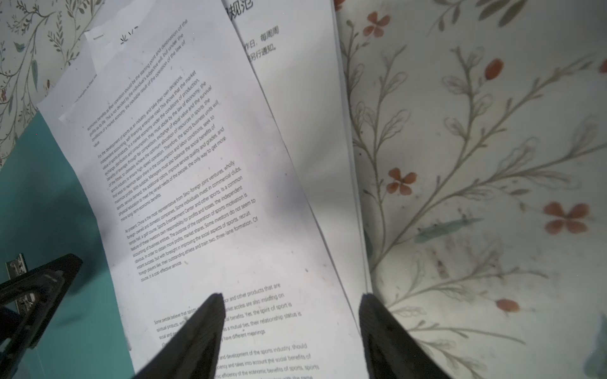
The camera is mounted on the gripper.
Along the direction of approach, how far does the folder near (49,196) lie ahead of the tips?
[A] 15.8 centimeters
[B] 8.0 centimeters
A
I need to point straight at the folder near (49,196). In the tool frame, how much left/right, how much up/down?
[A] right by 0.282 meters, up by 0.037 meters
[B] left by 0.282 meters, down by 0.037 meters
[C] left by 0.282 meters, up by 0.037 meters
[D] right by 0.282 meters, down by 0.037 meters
B
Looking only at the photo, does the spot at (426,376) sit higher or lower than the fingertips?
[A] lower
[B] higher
A
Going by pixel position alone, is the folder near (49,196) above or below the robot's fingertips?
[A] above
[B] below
A
